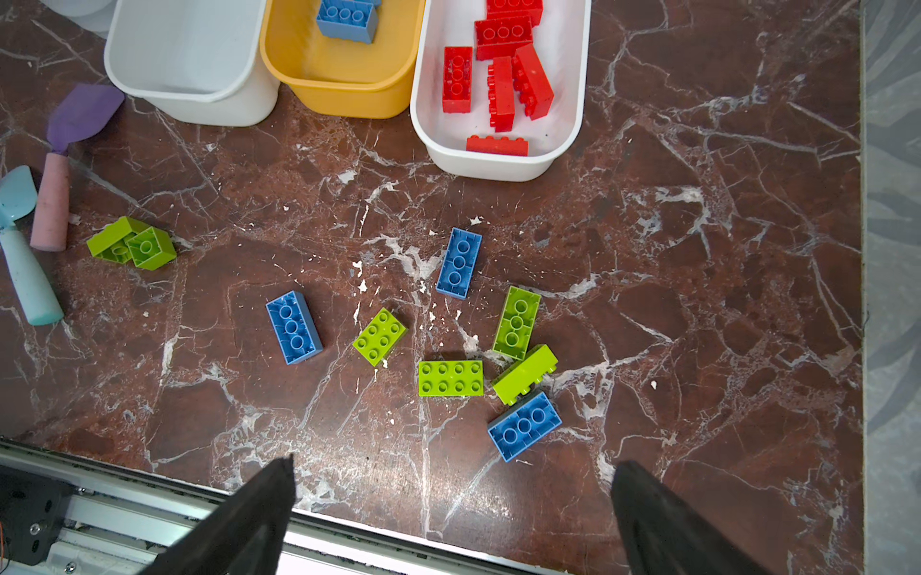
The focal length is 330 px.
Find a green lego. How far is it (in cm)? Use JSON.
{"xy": [382, 334], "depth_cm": 32.9}
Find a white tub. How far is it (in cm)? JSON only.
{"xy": [183, 58], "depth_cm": 40.4}
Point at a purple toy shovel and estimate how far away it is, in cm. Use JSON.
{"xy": [81, 116], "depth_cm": 37.9}
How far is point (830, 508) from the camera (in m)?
0.31
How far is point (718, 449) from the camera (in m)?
0.32
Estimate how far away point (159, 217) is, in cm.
38.0
